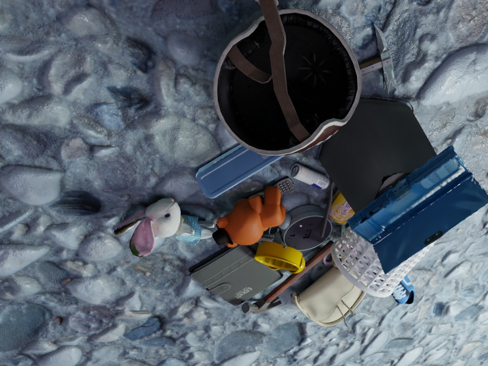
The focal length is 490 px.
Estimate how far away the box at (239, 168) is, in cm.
101.0
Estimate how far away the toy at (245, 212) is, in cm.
107.1
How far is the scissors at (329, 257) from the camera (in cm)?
130.5
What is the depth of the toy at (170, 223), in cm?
102.6
